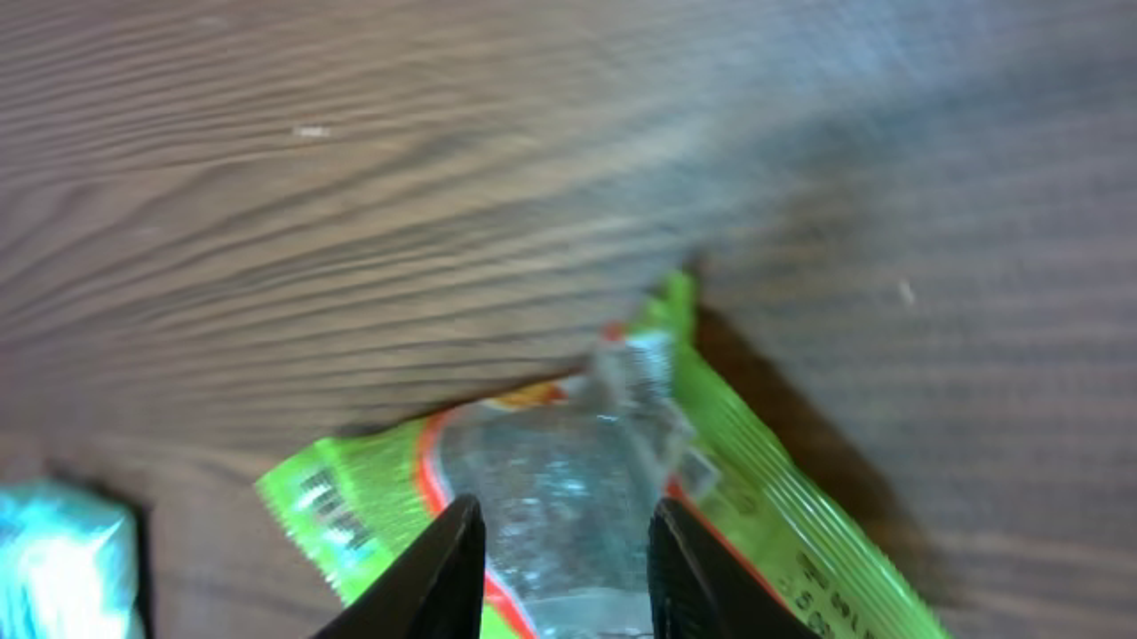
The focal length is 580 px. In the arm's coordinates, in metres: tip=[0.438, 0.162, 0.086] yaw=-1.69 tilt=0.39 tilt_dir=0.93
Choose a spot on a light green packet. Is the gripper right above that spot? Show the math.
Light green packet: pixel (800, 544)
Going straight down, the gripper lands at: (655, 377)
Offset right in the image: about 0.043 m
Offset up in the image: about -0.037 m
Image right, in the arm's axes = (cos(yaw), sin(yaw)) = (cos(-1.69), sin(-1.69)) = (-0.119, -0.993)
Image up, in the arm's axes = (-sin(yaw), cos(yaw)) = (0.993, -0.119)
Move = offset right * image right + offset up * image up = 0.043 * (-0.119, -0.993) + (-0.037) * (0.993, -0.119) = (-0.042, -0.038) m
Goal = tip + move = (0.438, 0.162) + (-0.042, -0.038) = (0.396, 0.124) m
Length of the move = sqrt((-0.042)^2 + (-0.038)^2) = 0.057 m
Lined up (within 0.02 m)? 0.057 >= 0.02, so no
